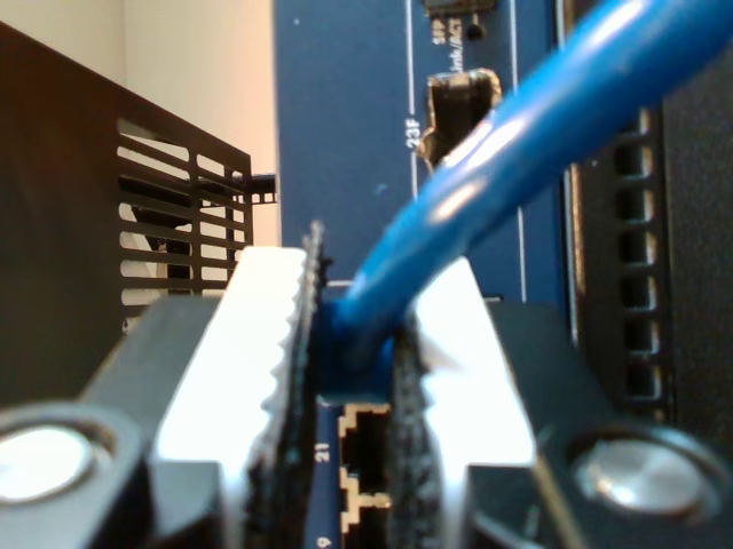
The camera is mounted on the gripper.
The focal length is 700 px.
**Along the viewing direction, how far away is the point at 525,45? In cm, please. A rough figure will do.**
12

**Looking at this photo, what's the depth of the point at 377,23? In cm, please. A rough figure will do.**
13

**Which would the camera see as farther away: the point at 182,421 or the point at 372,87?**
point at 372,87

